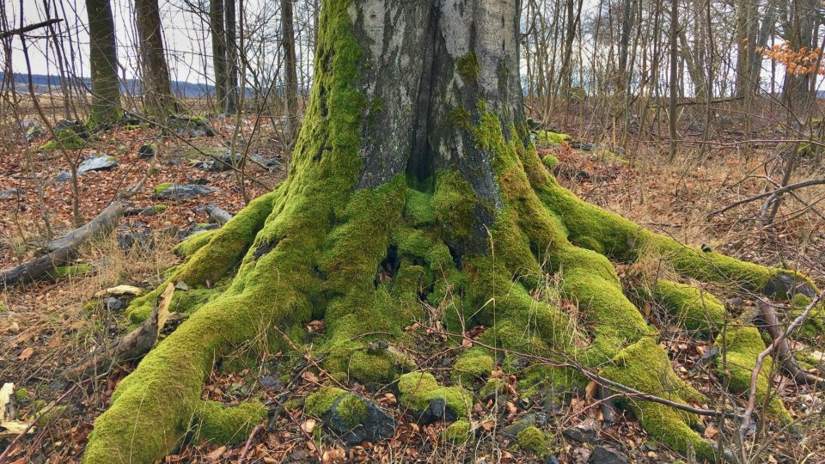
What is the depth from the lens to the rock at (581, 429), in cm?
274.3
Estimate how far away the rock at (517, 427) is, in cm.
276.1
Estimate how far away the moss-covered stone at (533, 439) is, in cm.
264.8
